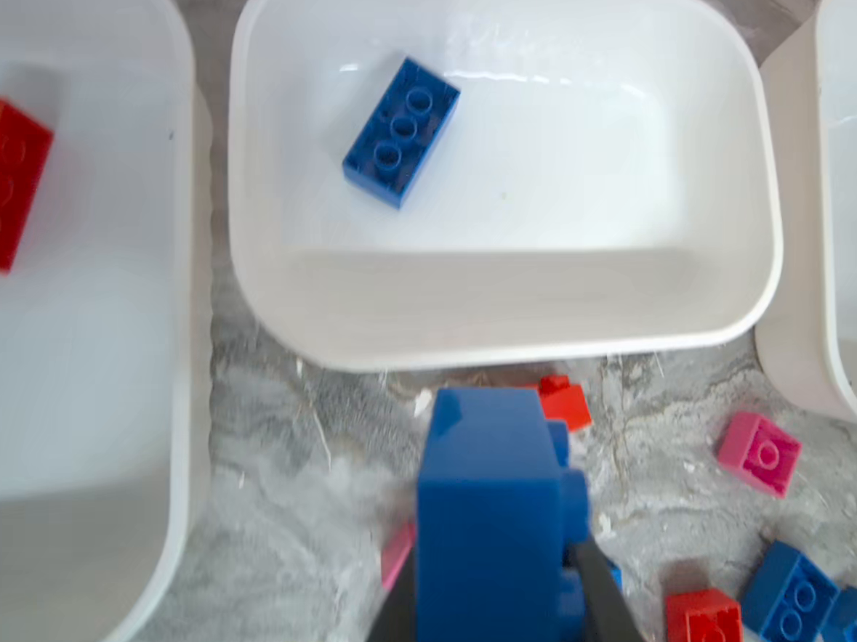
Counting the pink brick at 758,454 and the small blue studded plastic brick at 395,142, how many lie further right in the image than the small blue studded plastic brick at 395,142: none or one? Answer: One.
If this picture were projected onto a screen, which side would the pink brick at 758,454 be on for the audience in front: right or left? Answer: Right.
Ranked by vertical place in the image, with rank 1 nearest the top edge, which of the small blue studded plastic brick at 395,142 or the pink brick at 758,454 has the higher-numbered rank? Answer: The pink brick.
